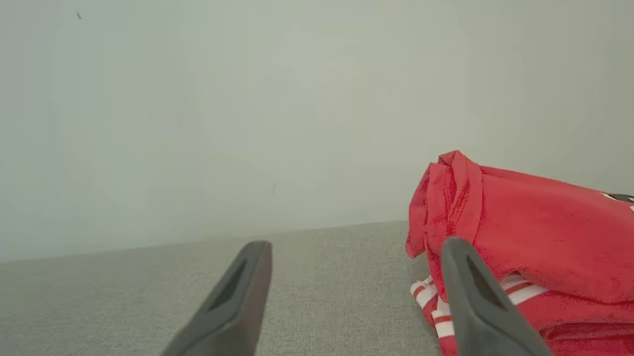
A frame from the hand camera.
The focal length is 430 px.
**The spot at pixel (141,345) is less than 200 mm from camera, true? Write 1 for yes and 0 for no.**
0

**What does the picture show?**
Two gripper fingers point toward a grey surface with bunched red fabric on the right, in front of a pale wall.

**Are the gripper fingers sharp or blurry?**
Blurry

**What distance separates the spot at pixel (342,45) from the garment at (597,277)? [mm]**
424 mm

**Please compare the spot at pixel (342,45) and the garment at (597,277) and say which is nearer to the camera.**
The garment at (597,277)

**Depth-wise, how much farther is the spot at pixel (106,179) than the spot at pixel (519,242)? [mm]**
410 mm

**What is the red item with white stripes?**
A bunched-up garment

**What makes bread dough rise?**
Yeast

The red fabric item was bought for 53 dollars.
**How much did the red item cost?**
The red item cost 53 dollars.

